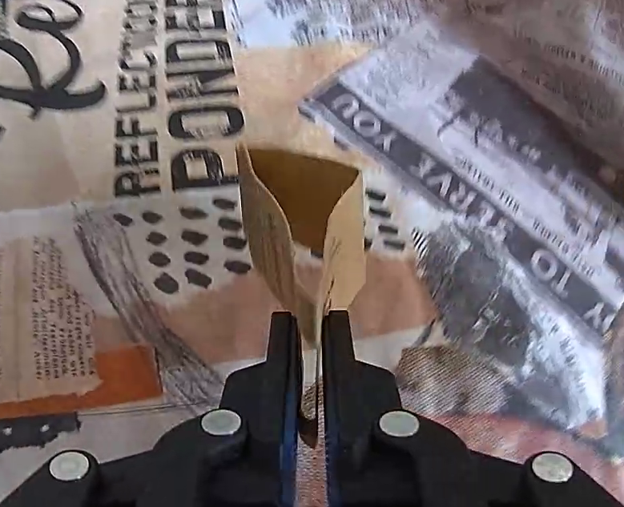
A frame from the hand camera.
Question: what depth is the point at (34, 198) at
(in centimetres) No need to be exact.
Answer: Around 21cm.

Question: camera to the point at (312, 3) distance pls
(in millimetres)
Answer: The camera is 324mm from the point at (312, 3).

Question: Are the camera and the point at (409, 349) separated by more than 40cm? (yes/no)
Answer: No.

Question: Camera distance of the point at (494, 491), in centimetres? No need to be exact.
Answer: I'd say 7cm.

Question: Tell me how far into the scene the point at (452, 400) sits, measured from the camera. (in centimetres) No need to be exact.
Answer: The depth is 19cm.

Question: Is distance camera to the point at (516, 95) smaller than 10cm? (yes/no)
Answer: No.

